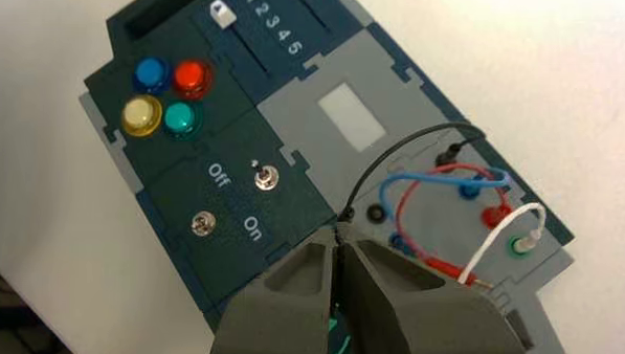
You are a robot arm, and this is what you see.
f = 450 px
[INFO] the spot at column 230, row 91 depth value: 13.0 inches
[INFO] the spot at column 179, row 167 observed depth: 12.6 inches
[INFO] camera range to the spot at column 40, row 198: 16.8 inches
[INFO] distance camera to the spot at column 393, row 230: 11.4 inches
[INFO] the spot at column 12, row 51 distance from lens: 18.6 inches
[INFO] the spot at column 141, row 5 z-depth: 14.3 inches
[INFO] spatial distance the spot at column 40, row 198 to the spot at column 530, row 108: 18.1 inches
